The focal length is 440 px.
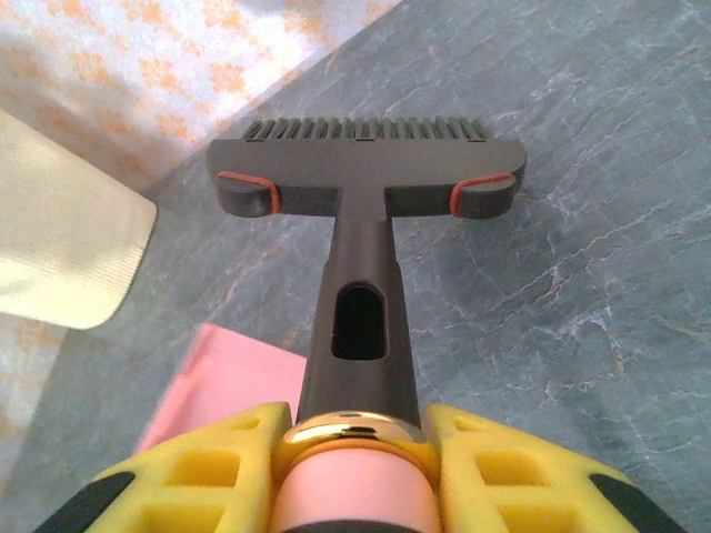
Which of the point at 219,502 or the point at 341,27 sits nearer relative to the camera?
the point at 219,502

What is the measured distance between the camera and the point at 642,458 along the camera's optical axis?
165mm

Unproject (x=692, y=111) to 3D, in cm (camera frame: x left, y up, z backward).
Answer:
(-16.0, 7.3, -20.6)

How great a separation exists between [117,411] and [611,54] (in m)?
0.538

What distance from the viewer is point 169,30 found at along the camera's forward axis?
526 millimetres

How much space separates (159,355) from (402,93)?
1.165ft

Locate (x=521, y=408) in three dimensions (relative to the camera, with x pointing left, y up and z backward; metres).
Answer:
(-0.075, -0.068, -0.201)

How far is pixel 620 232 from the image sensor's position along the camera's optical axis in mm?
205

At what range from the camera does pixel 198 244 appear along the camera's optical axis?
0.503m

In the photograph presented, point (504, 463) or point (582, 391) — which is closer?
point (504, 463)

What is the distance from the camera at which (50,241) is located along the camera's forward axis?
1.698ft

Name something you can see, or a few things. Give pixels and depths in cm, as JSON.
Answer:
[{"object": "dark hand brush", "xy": [367, 167], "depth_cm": 18.0}]

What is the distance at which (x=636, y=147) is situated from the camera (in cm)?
21.8

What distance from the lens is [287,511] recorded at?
6.4 centimetres

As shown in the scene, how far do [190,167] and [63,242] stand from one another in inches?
7.73

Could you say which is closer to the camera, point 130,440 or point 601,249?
point 601,249

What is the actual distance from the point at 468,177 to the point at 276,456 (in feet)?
0.432

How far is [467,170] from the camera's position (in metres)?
0.177
